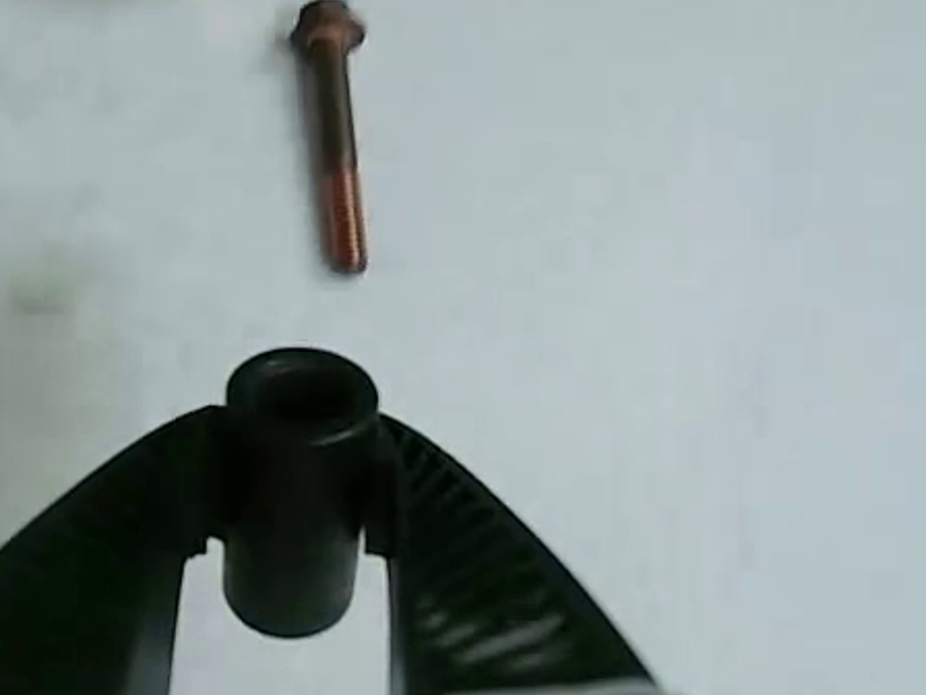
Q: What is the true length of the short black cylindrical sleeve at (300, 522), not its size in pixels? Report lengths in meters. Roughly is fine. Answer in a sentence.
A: The object referred to as the short black cylindrical sleeve at (300, 522) is roughly 0.04 meters long.
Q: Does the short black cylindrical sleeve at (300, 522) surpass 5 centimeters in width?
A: No
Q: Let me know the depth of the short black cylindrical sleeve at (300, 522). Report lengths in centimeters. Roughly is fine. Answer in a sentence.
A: In camera coordinates, the short black cylindrical sleeve at (300, 522) has a depth of 13 centimeters.
